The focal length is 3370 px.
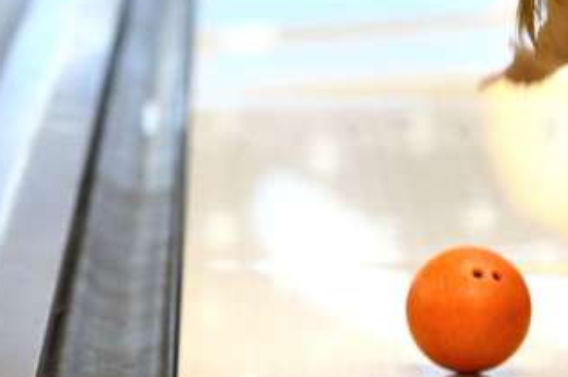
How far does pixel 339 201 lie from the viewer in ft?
22.7

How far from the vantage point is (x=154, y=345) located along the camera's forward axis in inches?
230

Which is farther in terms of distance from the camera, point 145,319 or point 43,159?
point 43,159

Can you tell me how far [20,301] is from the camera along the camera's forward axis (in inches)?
227

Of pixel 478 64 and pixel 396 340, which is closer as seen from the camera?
pixel 396 340

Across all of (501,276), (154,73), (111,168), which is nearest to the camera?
(501,276)

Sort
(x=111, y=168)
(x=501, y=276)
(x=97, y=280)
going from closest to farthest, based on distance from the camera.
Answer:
(x=501, y=276) < (x=97, y=280) < (x=111, y=168)

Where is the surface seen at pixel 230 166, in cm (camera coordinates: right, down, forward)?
(-12, -5, 733)

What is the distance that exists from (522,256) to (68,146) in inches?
58.8

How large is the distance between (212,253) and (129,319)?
0.34 m

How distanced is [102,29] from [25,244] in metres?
3.04

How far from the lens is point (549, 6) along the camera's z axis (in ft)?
15.2

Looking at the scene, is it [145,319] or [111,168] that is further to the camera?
[111,168]

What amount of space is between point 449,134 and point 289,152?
16.1 inches

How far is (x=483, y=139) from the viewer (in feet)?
25.1

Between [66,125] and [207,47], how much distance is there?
53.4 inches

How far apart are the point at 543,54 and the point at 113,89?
13.0 ft

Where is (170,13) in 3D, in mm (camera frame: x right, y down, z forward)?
(-337, -519, 9955)

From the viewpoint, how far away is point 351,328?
575 cm

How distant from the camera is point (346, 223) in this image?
6692 mm

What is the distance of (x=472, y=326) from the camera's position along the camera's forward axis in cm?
527

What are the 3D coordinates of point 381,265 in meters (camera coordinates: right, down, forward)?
(0.18, 0.14, 6.27)

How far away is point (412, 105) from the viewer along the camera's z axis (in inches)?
320
